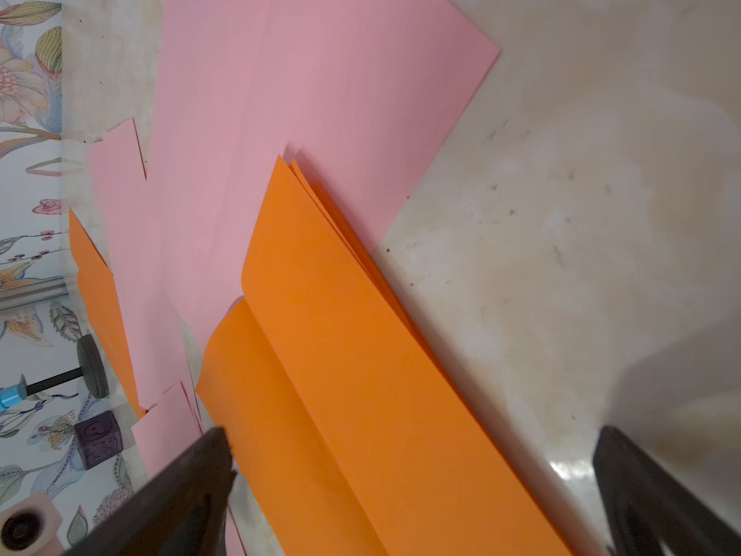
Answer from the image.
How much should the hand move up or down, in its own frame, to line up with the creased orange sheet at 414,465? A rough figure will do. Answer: 5 centimetres down
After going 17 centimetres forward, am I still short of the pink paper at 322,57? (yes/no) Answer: no
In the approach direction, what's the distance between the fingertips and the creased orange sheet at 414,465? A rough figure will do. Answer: 3 centimetres
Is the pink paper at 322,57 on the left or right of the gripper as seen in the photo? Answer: left
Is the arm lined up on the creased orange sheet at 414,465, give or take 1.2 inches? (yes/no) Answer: no
